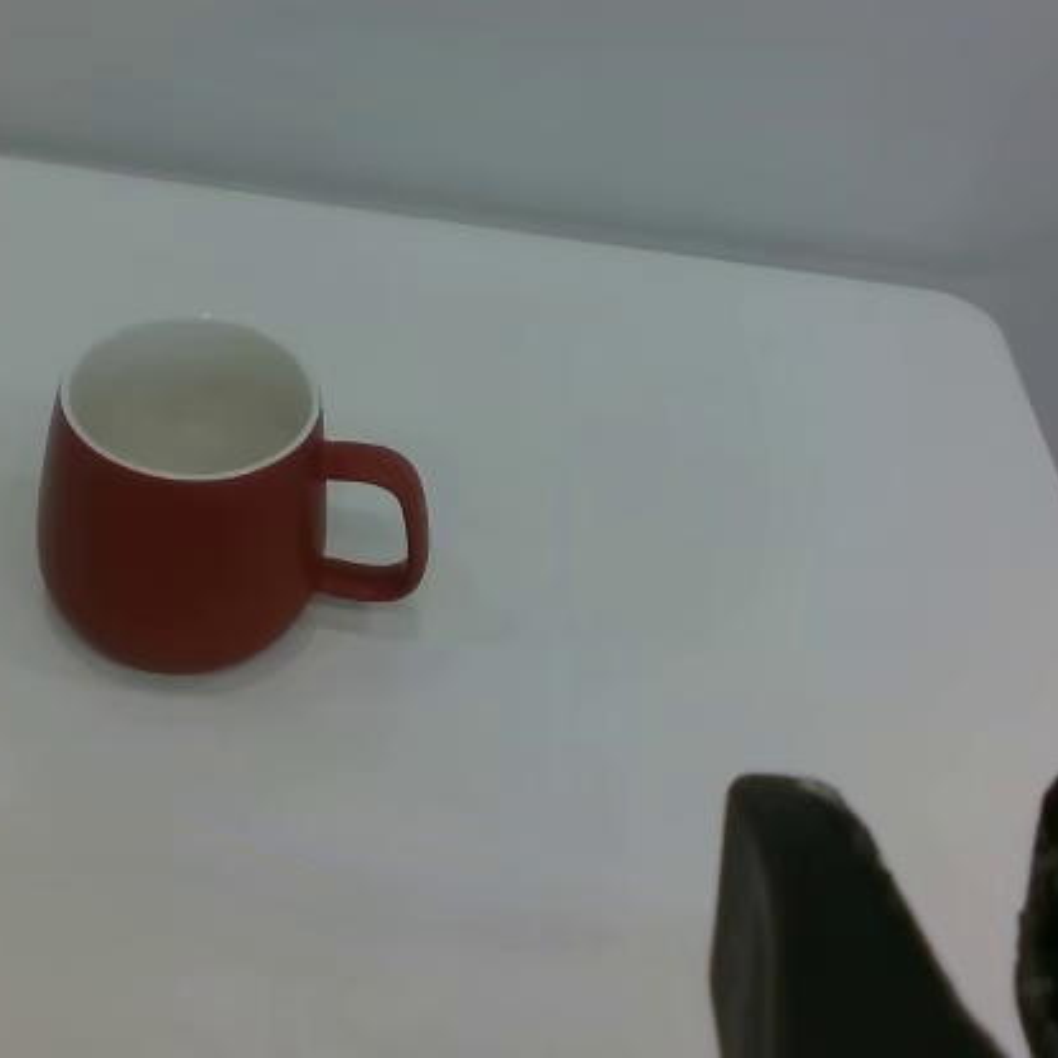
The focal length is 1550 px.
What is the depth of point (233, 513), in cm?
45.5
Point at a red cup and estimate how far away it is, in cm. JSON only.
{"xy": [187, 503], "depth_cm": 44.8}
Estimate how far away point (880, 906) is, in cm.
10.2
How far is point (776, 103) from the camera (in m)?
0.682
